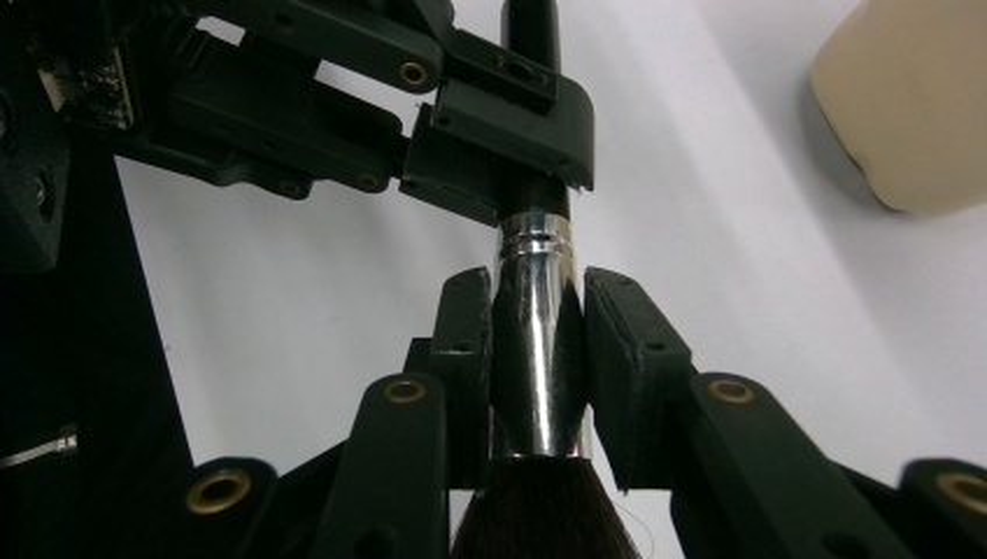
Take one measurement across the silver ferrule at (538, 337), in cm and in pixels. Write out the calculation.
Physical size: about 4.1 cm
Edge pixels: (538, 213), (538, 455)
Size in the image = 455 - 213 = 242 px
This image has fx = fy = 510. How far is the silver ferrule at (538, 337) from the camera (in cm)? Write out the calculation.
Distance = focal length * physical size / size in the image = 510 * 4.1 / 242 = 8.6 cm
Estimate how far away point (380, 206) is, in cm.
21.7
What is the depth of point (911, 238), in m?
0.204
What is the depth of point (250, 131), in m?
0.118
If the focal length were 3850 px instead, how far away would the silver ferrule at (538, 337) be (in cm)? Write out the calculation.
Distance = focal length * physical size / size in the image = 3850 * 4.1 / 242 = 65.2 cm
